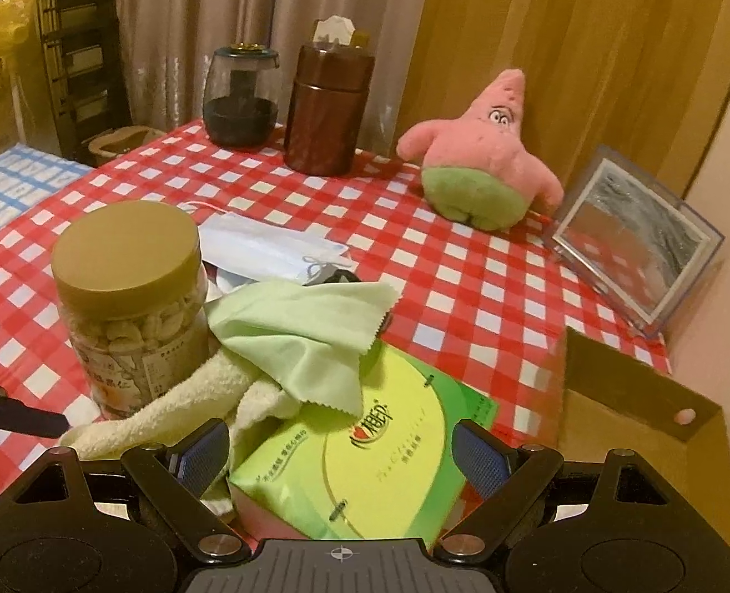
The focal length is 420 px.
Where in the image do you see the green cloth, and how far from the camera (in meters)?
[298,336], 0.206 meters

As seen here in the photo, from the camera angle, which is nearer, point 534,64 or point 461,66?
point 534,64

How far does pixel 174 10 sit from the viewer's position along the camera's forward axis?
4.592ft

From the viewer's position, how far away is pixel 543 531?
2.37 inches

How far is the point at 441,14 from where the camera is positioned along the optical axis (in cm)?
52.3

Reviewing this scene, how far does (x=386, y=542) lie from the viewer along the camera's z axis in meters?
0.06

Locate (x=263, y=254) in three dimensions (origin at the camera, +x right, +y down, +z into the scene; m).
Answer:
(-0.095, -0.040, 0.380)

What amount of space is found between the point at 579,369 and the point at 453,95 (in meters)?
0.47

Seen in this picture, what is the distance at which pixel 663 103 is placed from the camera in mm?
464

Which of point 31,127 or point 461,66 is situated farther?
point 31,127

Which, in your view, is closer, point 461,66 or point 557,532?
point 557,532

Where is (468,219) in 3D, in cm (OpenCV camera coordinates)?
(14.4, -10.8, 55.7)

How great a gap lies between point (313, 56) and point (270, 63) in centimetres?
10.3

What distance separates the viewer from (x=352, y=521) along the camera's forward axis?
16.1 cm

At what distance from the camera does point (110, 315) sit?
184mm

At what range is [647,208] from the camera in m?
0.44

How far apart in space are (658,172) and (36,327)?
0.84 metres

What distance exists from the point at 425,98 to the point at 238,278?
446mm
